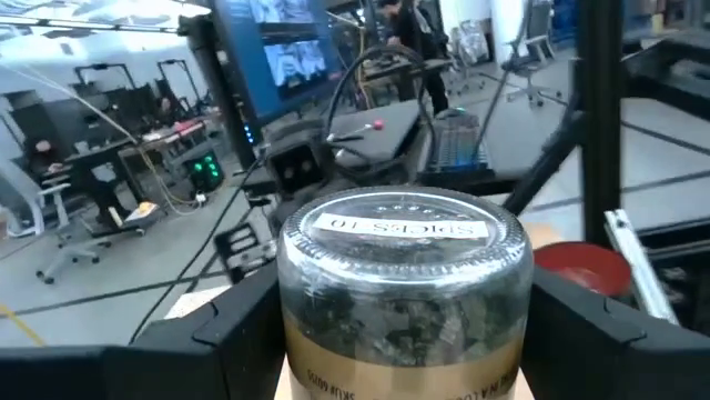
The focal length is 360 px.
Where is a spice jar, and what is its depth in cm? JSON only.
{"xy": [402, 291], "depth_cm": 6.5}
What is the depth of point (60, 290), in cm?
308.9
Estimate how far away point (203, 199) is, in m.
4.125
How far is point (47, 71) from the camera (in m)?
3.749
